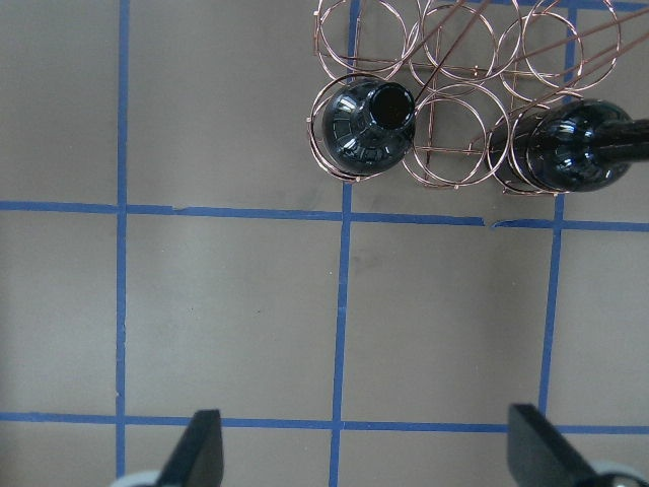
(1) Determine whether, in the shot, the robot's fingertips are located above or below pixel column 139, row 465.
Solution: above
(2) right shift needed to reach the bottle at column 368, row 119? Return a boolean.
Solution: true
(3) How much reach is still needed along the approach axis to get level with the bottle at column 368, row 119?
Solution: 116mm
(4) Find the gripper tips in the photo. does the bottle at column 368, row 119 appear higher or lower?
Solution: higher
